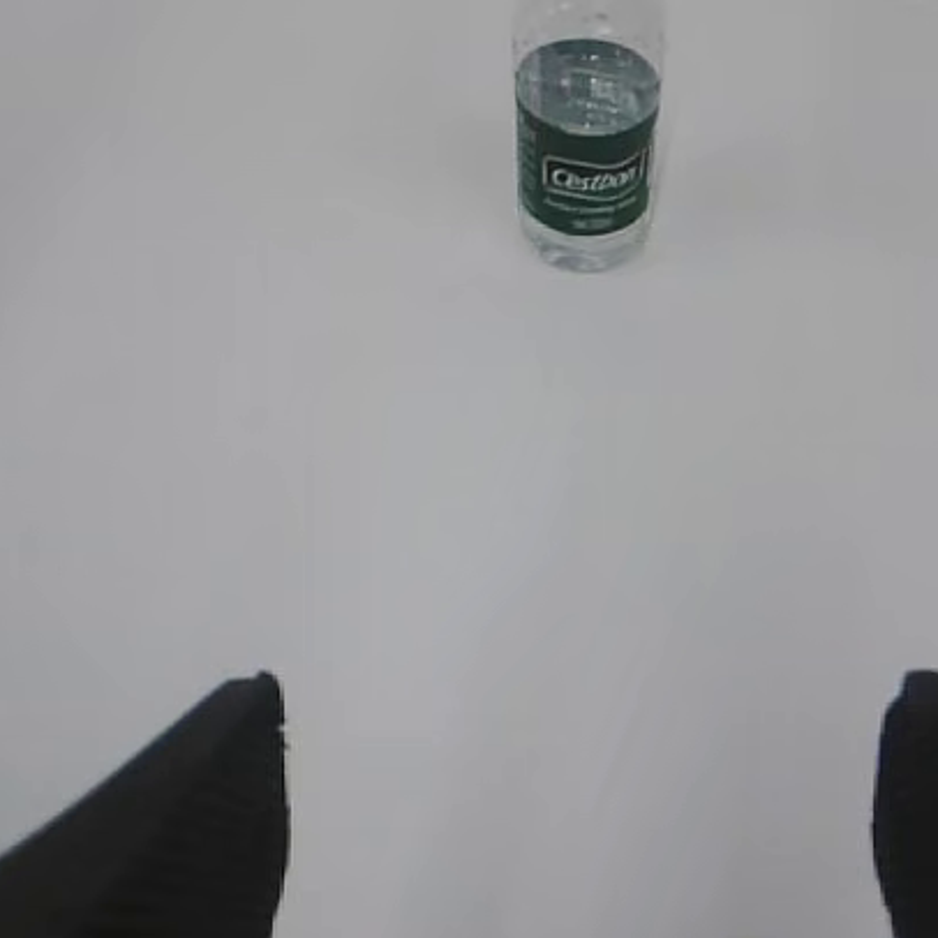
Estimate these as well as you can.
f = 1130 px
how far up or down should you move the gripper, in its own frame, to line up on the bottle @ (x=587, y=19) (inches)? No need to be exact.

2 inches up.

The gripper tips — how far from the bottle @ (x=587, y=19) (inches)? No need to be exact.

14 inches.

